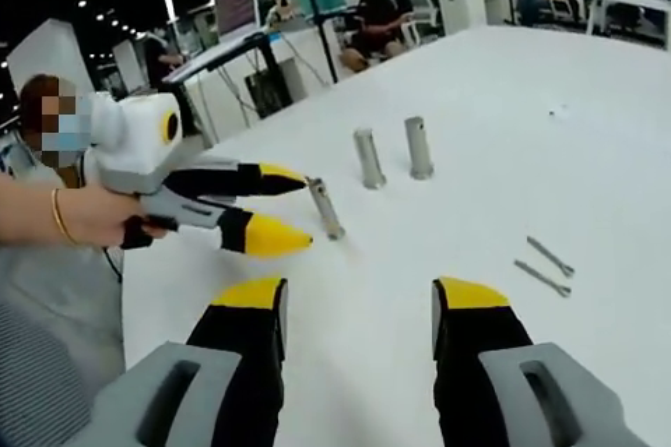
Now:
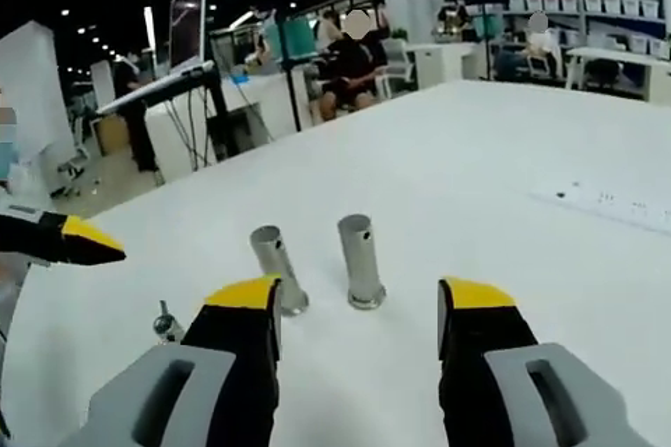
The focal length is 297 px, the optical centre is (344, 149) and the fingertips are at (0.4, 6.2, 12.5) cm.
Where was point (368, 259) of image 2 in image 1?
[421, 144]
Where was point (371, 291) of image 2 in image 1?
[424, 165]
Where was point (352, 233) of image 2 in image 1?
[411, 124]
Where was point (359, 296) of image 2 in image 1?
[416, 168]
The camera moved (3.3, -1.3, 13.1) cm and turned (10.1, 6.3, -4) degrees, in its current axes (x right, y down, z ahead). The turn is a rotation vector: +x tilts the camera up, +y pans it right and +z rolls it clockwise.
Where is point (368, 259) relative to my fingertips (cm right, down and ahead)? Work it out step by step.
Match in image 1: (421, 144)
Lens distortion: too large to triangulate
Estimated depth ≈ 16.3 cm
Right of the camera ≈ 1.4 cm
Down from the camera ≈ 6.3 cm
From the fingertips = (right, down, depth) - fingertips = (1.4, 6.3, 16.3) - (0.4, 6.2, 12.5) = (1.0, 0.1, 3.8) cm
Between the fingers? no
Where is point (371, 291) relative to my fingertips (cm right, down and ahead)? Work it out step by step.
Match in image 1: (424, 165)
Lens distortion: too large to triangulate
Estimated depth ≈ 17.1 cm
Right of the camera ≈ 1.7 cm
Down from the camera ≈ 8.9 cm
From the fingertips = (right, down, depth) - fingertips = (1.7, 8.9, 17.1) - (0.4, 6.2, 12.5) = (1.3, 2.7, 4.6) cm
Between the fingers? no
